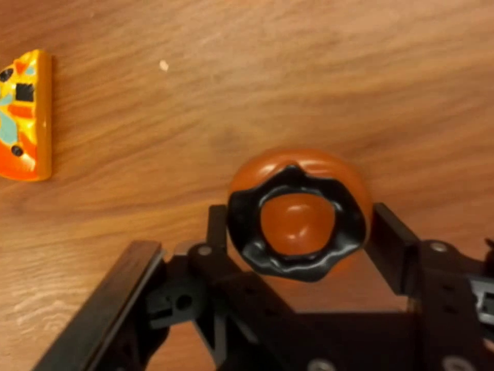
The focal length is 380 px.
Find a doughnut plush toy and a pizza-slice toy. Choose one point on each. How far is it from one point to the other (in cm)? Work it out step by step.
Doughnut plush toy: at (298, 222), depth ≈ 15.8 cm
Pizza-slice toy: at (9, 121), depth ≈ 20.9 cm
Gap across the image ≈ 15.9 cm
Depth gap = 20.9 - 15.8 = 5.1 cm
Distance = sqrt(gap across the image^2 + depth gap^2) = sqrt(15.9^2 + 5.1^2) = 16.7 cm
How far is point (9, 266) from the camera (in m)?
0.247
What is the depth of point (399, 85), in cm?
17.9
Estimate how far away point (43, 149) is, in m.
0.215
